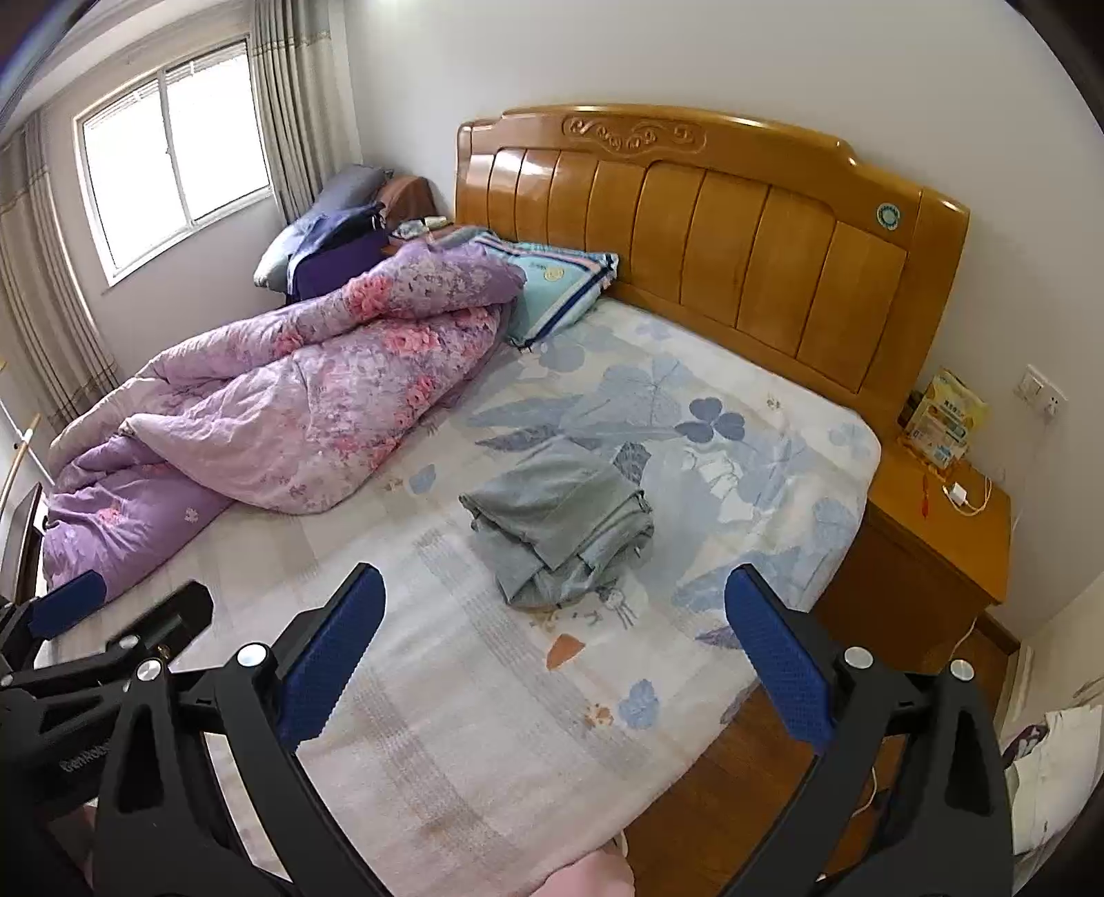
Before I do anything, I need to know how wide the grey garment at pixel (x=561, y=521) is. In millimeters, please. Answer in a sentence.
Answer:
The real width of the grey garment at pixel (x=561, y=521) is roughly 257 millimeters.
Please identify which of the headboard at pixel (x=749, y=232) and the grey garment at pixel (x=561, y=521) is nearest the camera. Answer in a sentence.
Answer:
Depth-wise, of the headboard at pixel (x=749, y=232) and the grey garment at pixel (x=561, y=521), the nearer is the grey garment.
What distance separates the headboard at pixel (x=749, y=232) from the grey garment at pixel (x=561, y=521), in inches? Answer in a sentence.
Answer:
The distance from the headboard at pixel (x=749, y=232) to the grey garment at pixel (x=561, y=521) is 30.2 inches.
